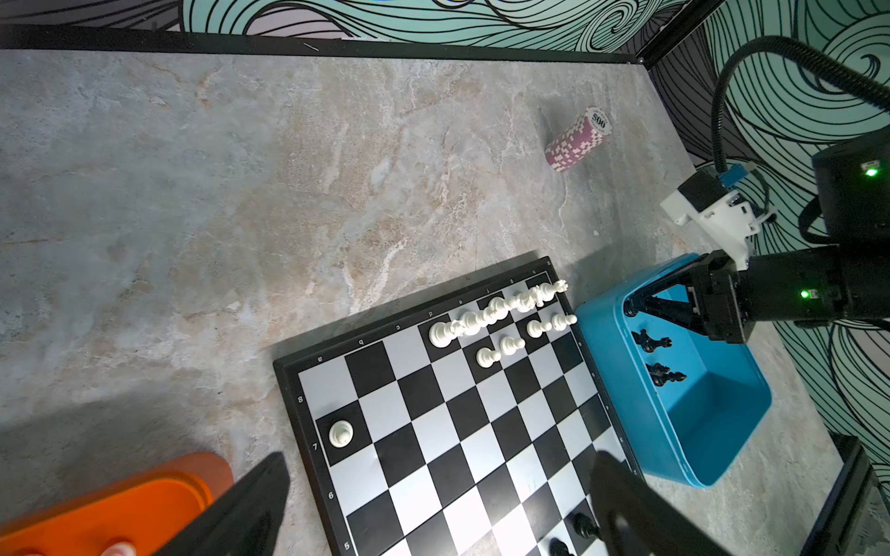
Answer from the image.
To slide the blue tray @ x=690, y=421 toward the centre of the photo, which side of it should I push, right or left? Answer: right
Sliding the blue tray @ x=690, y=421 straight sideways out of the frame, which way is the shorter trip, right or left? Answer: right
